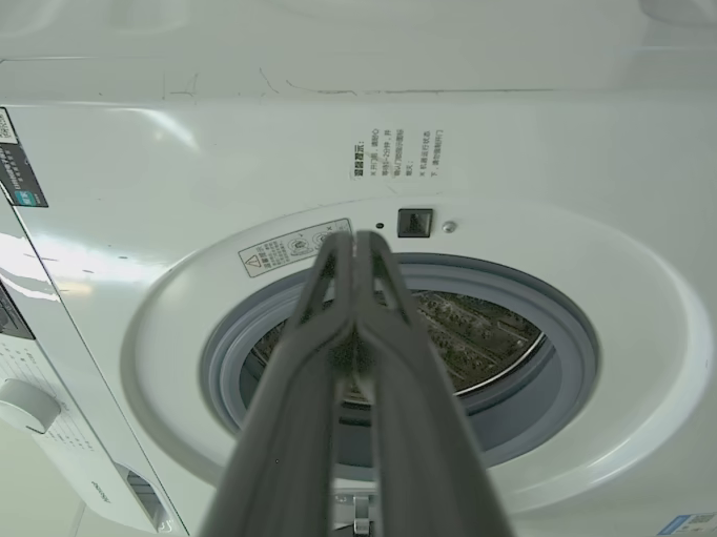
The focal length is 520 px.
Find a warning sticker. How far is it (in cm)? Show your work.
Pixel: (395, 152)
Edges: (353, 152), (443, 155)
Size in pixels = √((443 - 353)² + (155 - 152)²) = 90 px
Physical size ≈ 4.9 cm
Distance = focal length × physical size / size in pixels = 520 × 4.9 / 90 = 28.3 cm
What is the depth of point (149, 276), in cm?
34.1
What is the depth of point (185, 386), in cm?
45.4
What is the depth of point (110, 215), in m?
0.308
